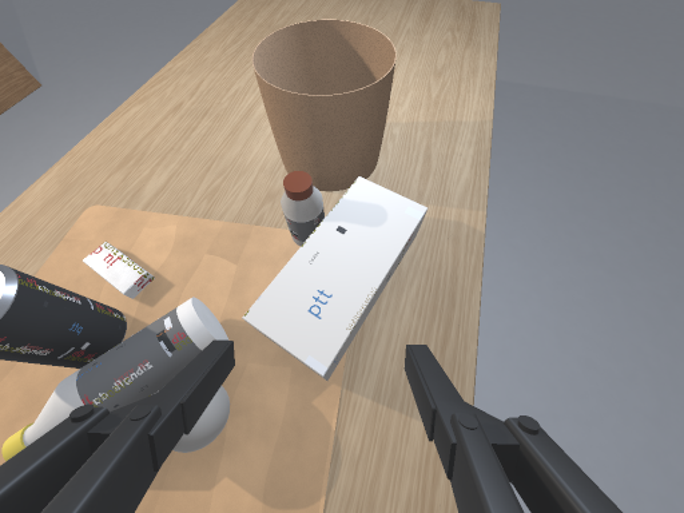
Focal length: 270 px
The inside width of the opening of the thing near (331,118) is 0.161m.
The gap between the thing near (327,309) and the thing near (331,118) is 0.035m.
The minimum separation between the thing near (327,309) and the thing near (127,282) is 0.155m.
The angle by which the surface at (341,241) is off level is 0°.
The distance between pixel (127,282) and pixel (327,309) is 0.245m.
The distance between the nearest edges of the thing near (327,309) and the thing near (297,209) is 0.009m.
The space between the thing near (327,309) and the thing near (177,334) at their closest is 0.030m.
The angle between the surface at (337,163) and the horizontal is 87°.
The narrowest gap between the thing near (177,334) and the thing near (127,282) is 0.069m.
